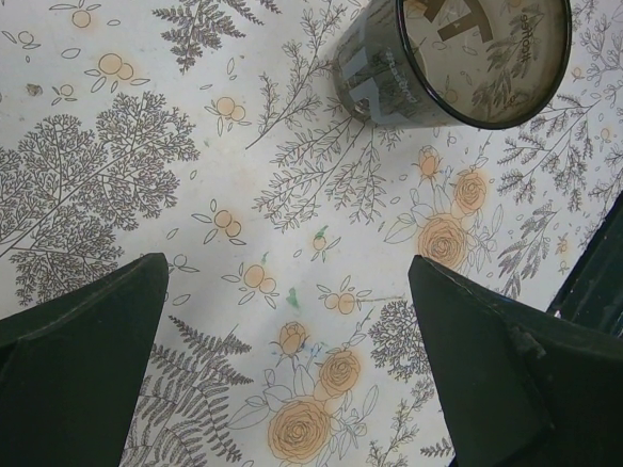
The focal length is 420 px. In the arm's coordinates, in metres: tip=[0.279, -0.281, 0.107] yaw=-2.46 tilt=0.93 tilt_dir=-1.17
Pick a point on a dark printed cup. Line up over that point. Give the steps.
Dark printed cup: at (463, 37)
Where the gripper would land: (235, 248)
Offset right in the image ≈ 0.114 m
Offset up in the image ≈ 0.115 m
Image right, in the arm's axes = (cos(yaw), sin(yaw)) = (cos(-2.46), sin(-2.46)) = (-0.777, -0.630)
Image up, in the arm's axes = (-sin(yaw), cos(yaw)) = (0.630, -0.777)
Move = offset right × image right + offset up × image up = 0.114 × (-0.777, -0.630) + 0.115 × (0.630, -0.777) = (-0.016, -0.161) m
Goal = tip + move = (0.279, -0.281) + (-0.016, -0.161) = (0.263, -0.442) m
Length of the move = √((-0.016)² + (-0.161)²) = 0.162 m
Lined up before moving (within 0.02 m)? 0.162 ≥ 0.02, so no
